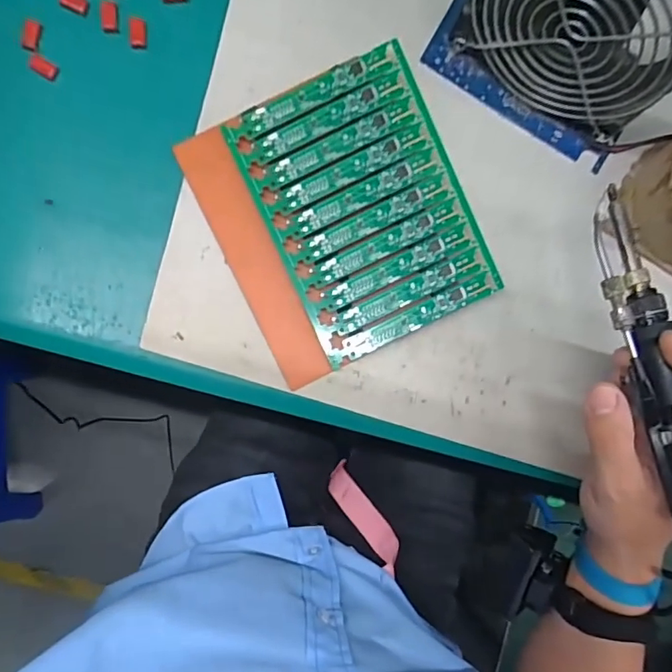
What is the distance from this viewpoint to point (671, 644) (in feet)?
1.983

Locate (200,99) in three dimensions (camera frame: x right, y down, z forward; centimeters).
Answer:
(-8.8, -14.5, 36.4)

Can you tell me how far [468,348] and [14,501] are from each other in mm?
1009

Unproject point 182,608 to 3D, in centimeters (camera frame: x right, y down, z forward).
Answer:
(-10.4, 18.4, 31.7)

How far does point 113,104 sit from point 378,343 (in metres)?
0.228

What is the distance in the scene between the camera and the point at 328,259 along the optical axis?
0.348 meters

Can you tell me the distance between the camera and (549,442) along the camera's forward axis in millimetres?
362

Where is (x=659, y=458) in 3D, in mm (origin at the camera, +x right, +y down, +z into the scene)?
(177, 70, 285)

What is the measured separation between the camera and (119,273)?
0.348 meters

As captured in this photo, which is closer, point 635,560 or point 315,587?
point 635,560

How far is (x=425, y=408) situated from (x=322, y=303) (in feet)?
0.324

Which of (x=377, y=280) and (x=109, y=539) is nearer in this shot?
(x=377, y=280)

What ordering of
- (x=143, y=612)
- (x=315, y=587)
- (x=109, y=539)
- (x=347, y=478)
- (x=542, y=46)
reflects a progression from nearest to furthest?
1. (x=143, y=612)
2. (x=542, y=46)
3. (x=315, y=587)
4. (x=347, y=478)
5. (x=109, y=539)

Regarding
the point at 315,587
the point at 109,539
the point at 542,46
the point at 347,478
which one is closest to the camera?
the point at 542,46

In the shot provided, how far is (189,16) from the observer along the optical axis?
1.208 feet

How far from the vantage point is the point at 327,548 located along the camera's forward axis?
0.452m

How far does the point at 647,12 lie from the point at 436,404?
0.725ft

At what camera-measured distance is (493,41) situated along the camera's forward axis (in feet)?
1.140

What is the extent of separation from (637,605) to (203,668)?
0.281 m

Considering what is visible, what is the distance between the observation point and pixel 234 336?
34.9 centimetres

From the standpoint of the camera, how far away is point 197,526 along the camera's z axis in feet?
1.578

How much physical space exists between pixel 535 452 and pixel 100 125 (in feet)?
1.177
